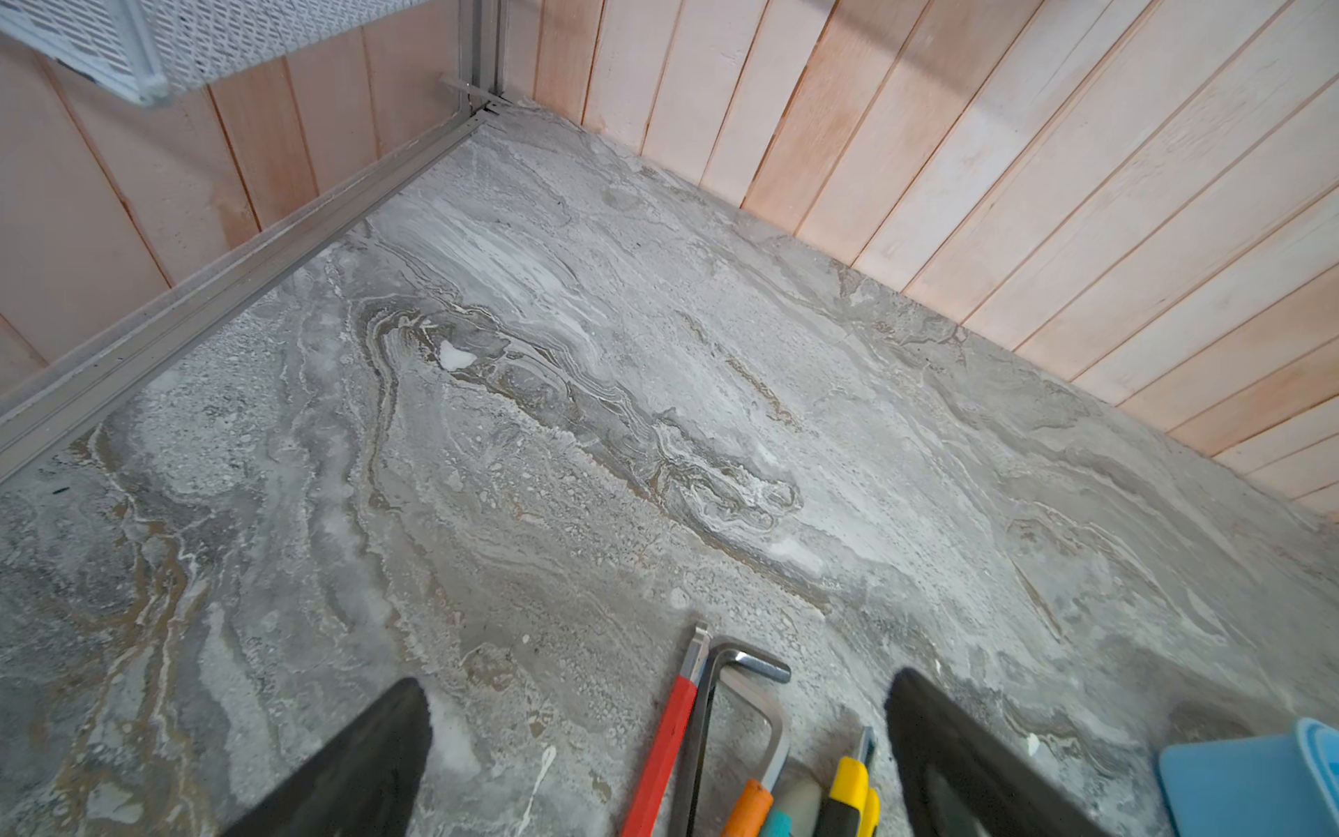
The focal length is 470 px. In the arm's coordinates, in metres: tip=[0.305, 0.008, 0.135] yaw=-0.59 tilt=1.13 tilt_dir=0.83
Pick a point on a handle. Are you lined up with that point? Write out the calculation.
Handle: pixel (653, 782)
Going straight down, the gripper lands at: (558, 757)
Error right in the image: about 0.038 m
Error up in the image: about -0.008 m
Image right, in the arm's axes = (cos(yaw), sin(yaw)) = (cos(-0.59), sin(-0.59)) = (0.831, -0.556)
Image up, in the arm's axes = (-sin(yaw), cos(yaw)) = (0.556, 0.831)
Move = error right * image right + error up * image up = 0.038 * (0.831, -0.556) + (-0.008) * (0.556, 0.831) = (0.027, -0.028) m
Goal = tip + move = (0.305, 0.008) + (0.027, -0.028) = (0.332, -0.020) m
Length of the move = sqrt(0.027^2 + (-0.028)^2) = 0.039 m
Lined up (within 0.02 m)? 0.039 >= 0.02, so no
